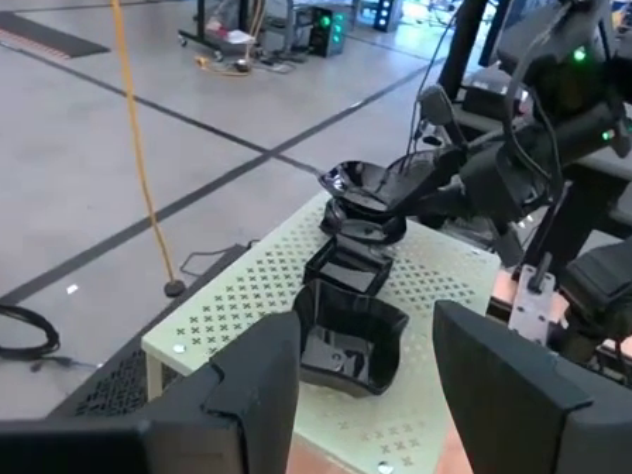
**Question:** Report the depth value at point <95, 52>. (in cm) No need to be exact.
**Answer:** The z-distance from the camera to point <95, 52> is 386 centimetres.

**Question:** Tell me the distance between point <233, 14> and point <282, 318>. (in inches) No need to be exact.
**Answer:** A string stretched from point <233, 14> to point <282, 318> would measure 195 inches.

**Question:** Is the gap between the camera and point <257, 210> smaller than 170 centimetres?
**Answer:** no

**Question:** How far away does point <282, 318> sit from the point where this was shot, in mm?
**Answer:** Point <282, 318> lies at roughly 96 millimetres from the camera.

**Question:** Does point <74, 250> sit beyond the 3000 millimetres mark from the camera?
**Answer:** no

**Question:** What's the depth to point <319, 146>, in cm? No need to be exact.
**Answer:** From the viewpoint of this photo, point <319, 146> is 310 centimetres away.

